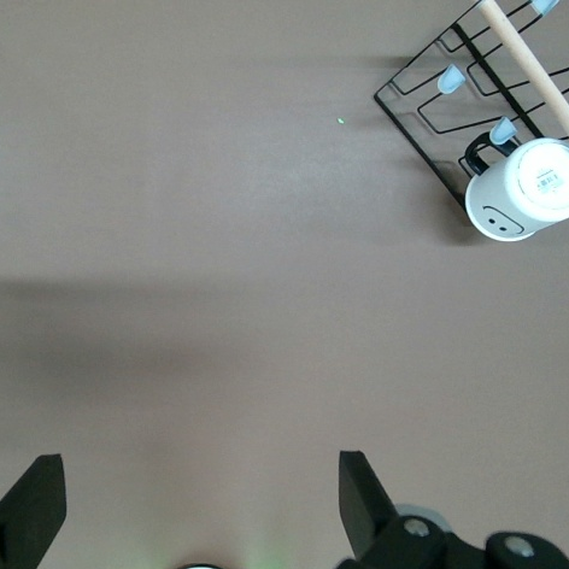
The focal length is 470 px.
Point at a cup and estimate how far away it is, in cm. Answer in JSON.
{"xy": [537, 187], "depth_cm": 45.9}
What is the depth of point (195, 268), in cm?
63.9
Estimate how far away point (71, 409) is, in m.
0.674
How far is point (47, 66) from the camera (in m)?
0.601
